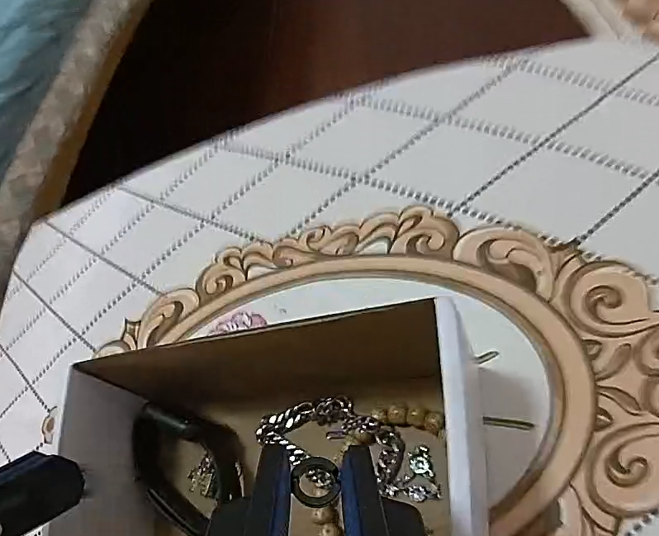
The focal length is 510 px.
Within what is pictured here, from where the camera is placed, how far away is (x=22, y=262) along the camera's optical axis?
0.42 m

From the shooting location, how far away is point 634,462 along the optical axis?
6.47 inches

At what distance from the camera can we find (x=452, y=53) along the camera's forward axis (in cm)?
96.5

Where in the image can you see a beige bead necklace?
(405, 414)

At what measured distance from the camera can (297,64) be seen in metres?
1.15

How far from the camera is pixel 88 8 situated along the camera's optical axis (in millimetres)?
746

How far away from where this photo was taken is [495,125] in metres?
0.27

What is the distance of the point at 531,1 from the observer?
3.165 feet

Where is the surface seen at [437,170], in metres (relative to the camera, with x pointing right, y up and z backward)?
(0.059, 0.054, -0.272)

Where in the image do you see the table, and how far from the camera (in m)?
[606,165], 0.232 m

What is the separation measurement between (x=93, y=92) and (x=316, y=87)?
0.50 m

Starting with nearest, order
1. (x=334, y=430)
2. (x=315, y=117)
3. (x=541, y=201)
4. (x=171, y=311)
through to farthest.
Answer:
(x=334, y=430), (x=541, y=201), (x=171, y=311), (x=315, y=117)

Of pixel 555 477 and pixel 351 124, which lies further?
pixel 351 124

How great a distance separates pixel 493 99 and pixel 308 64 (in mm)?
940

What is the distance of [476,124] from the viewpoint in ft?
0.91

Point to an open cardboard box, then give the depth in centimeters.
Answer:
(103, 420), 22.2 centimeters

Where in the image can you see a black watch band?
[177, 429]

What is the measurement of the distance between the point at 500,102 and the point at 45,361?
358mm

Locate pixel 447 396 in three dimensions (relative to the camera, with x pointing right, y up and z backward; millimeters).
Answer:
(34, -36, -140)

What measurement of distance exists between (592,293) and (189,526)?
216 millimetres

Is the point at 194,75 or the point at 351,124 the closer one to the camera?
the point at 351,124

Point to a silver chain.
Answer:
(318, 418)

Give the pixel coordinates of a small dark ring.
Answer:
[315, 481]
